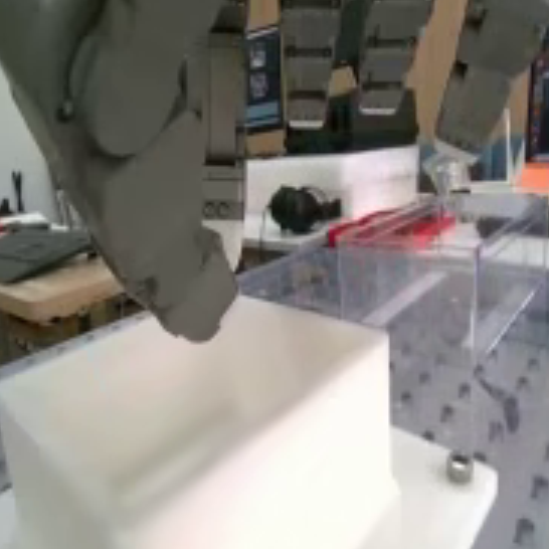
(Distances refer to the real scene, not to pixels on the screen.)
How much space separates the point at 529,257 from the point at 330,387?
275 mm

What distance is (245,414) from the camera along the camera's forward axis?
0.117 meters

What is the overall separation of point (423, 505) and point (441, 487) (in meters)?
0.012

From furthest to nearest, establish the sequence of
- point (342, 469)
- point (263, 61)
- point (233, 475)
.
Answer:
1. point (263, 61)
2. point (342, 469)
3. point (233, 475)

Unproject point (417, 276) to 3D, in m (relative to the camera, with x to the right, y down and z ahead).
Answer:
(0.092, 0.001, 0.263)

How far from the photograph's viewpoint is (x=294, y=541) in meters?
0.121

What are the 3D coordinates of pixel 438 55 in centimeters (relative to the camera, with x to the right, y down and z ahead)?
(108.8, -109.1, 265.4)

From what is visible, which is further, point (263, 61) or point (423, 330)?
point (263, 61)

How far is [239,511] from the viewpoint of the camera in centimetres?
10.6

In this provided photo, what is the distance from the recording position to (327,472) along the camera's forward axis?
12.9cm

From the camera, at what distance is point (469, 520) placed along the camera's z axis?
149mm

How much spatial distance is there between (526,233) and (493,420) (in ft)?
0.500

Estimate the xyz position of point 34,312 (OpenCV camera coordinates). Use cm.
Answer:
(-40.9, 4.8, 71.5)

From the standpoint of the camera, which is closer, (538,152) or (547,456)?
(547,456)

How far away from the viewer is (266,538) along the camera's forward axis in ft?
0.372

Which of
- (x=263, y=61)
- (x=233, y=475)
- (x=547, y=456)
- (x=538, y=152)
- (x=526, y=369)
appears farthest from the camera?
(x=263, y=61)

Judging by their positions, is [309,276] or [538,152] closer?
[309,276]

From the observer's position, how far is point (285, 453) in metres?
0.115

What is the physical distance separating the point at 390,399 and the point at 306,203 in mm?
814

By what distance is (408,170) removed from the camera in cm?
132.7

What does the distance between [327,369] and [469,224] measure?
0.325 meters

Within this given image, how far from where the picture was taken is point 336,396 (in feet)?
0.423

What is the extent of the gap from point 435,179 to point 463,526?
1062mm
